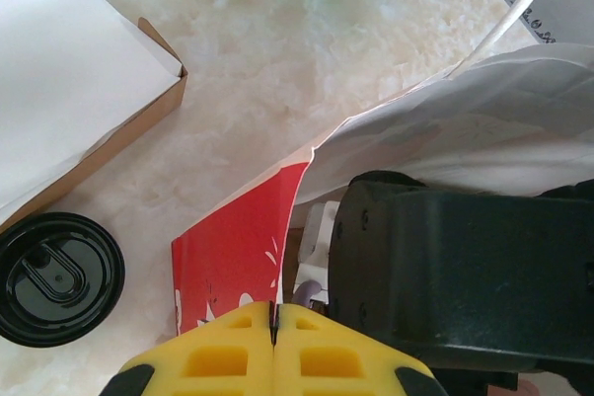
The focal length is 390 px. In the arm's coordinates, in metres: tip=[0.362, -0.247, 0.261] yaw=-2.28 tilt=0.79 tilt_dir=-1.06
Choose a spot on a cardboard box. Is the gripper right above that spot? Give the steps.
Cardboard box: pixel (56, 72)
Going straight down, the gripper lands at: (178, 302)
Gap right in the picture ≈ -0.104 m
Gap up in the picture ≈ 0.163 m
Picture right, in the arm's axes = (cos(yaw), sin(yaw)) = (cos(-2.28), sin(-2.28)) = (-0.651, -0.759)
Picture up, in the arm's axes = (-sin(yaw), cos(yaw)) = (0.759, -0.651)
Move = gap right × picture right + gap up × picture up = -0.104 × (-0.651, -0.759) + 0.163 × (0.759, -0.651) = (0.191, -0.027) m
New position = tip + move = (0.362, -0.247) + (0.191, -0.027) = (0.553, -0.274) m
Length of the move = √(0.191² + (-0.027)²) = 0.193 m
Lined up (within 0.02 m)? 0.193 ≥ 0.02, so no
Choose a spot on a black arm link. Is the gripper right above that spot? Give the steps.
Black arm link: pixel (456, 279)
Going straight down, the gripper lands at: (178, 302)
Gap right in the picture ≈ 0.036 m
Gap up in the picture ≈ 0.011 m
Picture right, in the arm's axes = (cos(yaw), sin(yaw)) = (cos(-2.28), sin(-2.28)) = (-0.651, -0.759)
Picture up, in the arm's axes = (-sin(yaw), cos(yaw)) = (0.759, -0.651)
Move = gap right × picture right + gap up × picture up = 0.036 × (-0.651, -0.759) + 0.011 × (0.759, -0.651) = (-0.015, -0.034) m
New position = tip + move = (0.362, -0.247) + (-0.015, -0.034) = (0.347, -0.281) m
Length of the move = √((-0.015)² + (-0.034)²) = 0.037 m
Lined up (within 0.02 m)? 0.037 ≥ 0.02, so no
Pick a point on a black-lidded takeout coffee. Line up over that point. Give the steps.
Black-lidded takeout coffee: pixel (49, 279)
Going straight down, the gripper lands at: (178, 302)
Gap right in the picture ≈ -0.090 m
Gap up in the picture ≈ 0.015 m
Picture right, in the arm's axes = (cos(yaw), sin(yaw)) = (cos(-2.28), sin(-2.28)) = (-0.651, -0.759)
Picture up, in the arm's axes = (-sin(yaw), cos(yaw)) = (0.759, -0.651)
Move = gap right × picture right + gap up × picture up = -0.090 × (-0.651, -0.759) + 0.015 × (0.759, -0.651) = (0.070, 0.059) m
New position = tip + move = (0.362, -0.247) + (0.070, 0.059) = (0.432, -0.188) m
Length of the move = √(0.070² + 0.059²) = 0.092 m
Lined up before moving (within 0.02 m)? 0.092 ≥ 0.02, so no
